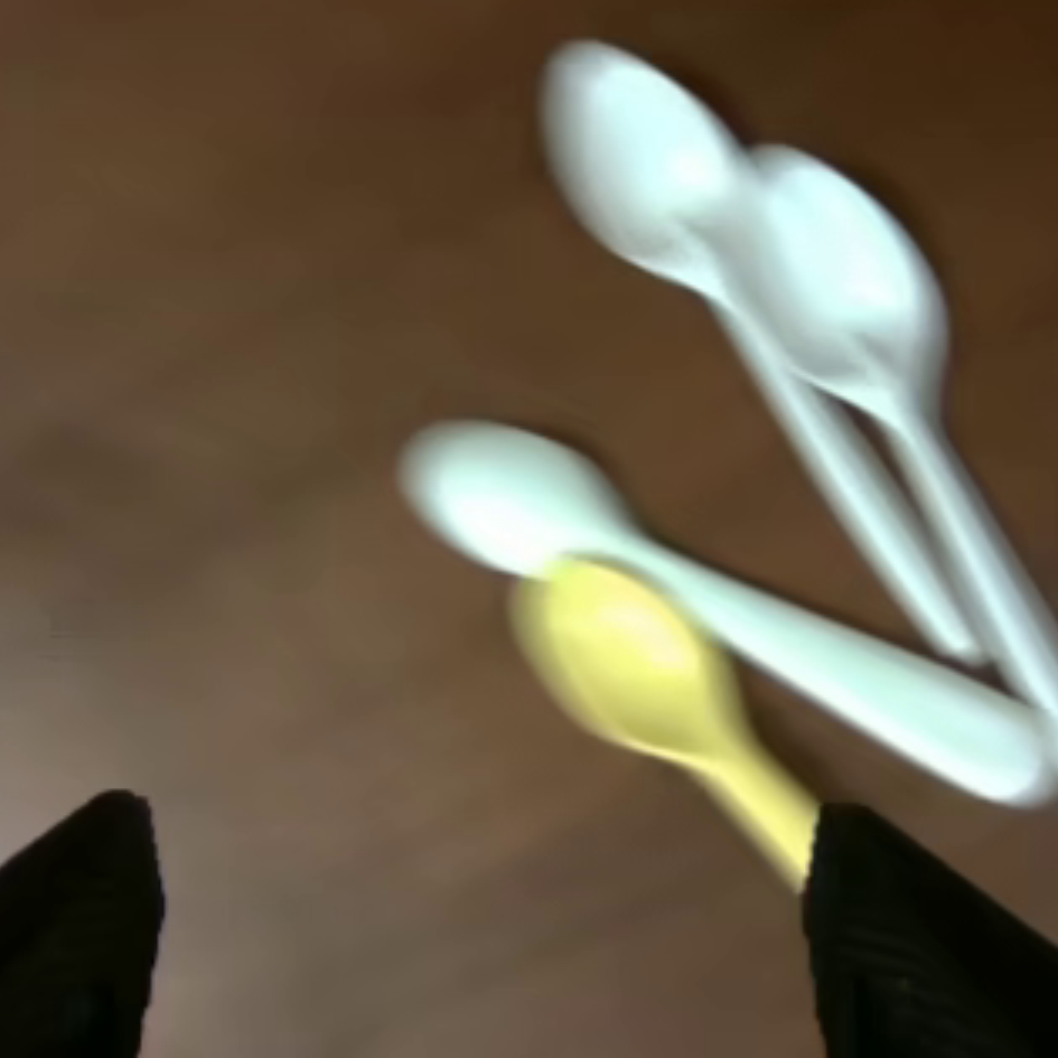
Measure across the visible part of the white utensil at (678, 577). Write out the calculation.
True size ≈ 16.4 cm
Opposite edges: (407, 449), (1042, 749)
Size in the image = √((1042 - 407)² + (749 - 449)²) = 702 px
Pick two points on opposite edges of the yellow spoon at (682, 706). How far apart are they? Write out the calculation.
True size ≈ 2.9 cm
Opposite edges: (647, 753), (722, 653)
Size in the image = √((722 - 647)² + (753 - 653)²) = 125 px
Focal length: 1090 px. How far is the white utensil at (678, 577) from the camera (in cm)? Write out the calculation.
Depth = focal length · true size / size in the image = 1090 · 16.4 / 702 = 25.5 cm
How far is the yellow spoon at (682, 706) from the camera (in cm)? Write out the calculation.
Depth = focal length · true size / size in the image = 1090 · 2.9 / 125 = 25.3 cm
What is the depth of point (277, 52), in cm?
31.8
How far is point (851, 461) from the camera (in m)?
0.26
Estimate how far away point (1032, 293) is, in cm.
25.9
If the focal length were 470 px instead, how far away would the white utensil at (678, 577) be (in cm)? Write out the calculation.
Depth = focal length · true size / size in the image = 470 · 16.4 / 702 = 11.0 cm
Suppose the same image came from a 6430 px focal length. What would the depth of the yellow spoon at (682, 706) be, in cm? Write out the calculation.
Depth = focal length · true size / size in the image = 6430 · 2.9 / 125 = 149.2 cm
